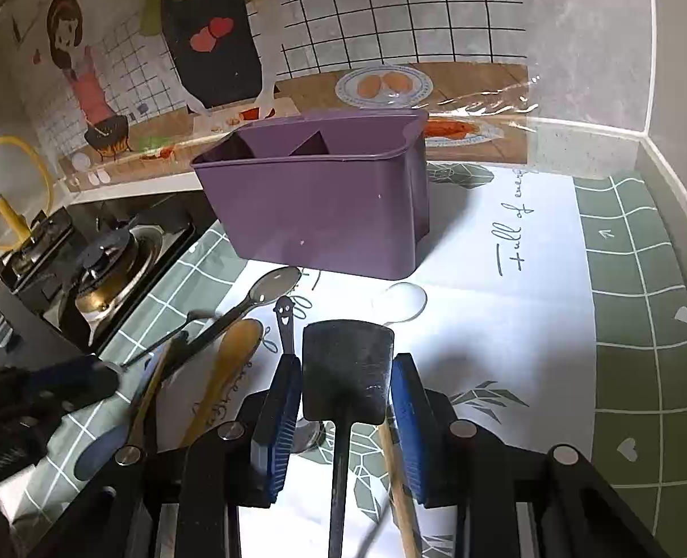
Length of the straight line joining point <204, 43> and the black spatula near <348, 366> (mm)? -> Roughly 480 mm
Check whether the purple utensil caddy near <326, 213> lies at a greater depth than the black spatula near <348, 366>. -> Yes
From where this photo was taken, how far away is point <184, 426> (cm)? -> Roughly 21.3 cm
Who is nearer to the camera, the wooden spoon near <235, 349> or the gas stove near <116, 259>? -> The wooden spoon
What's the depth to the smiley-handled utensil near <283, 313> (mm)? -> Roughly 270 mm
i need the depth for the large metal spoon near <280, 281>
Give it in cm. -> Roughly 29.5 cm
